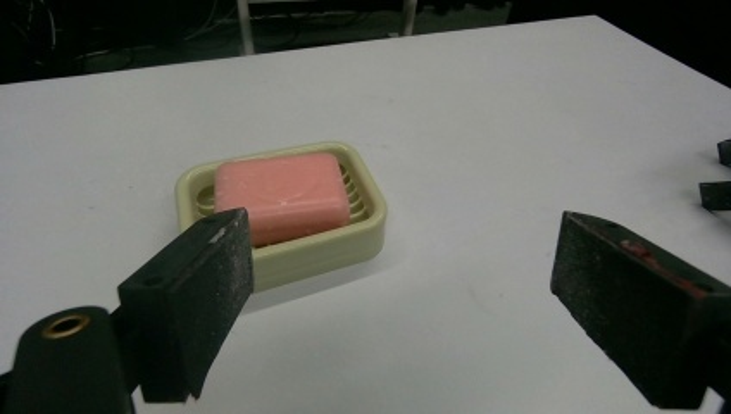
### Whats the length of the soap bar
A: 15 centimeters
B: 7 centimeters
B: 7 centimeters

